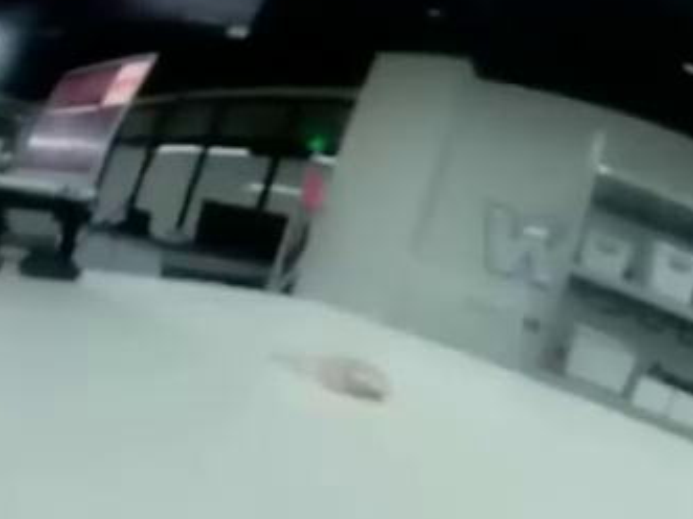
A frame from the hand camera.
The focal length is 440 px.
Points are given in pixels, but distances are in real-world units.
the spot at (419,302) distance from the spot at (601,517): 8.9 feet
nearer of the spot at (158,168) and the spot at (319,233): The spot at (319,233)
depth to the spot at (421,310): 9.6 feet
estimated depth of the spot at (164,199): 14.6 feet
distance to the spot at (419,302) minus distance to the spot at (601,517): 8.9 feet
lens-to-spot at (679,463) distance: 1.7 feet
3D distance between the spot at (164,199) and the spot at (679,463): 15.6 feet
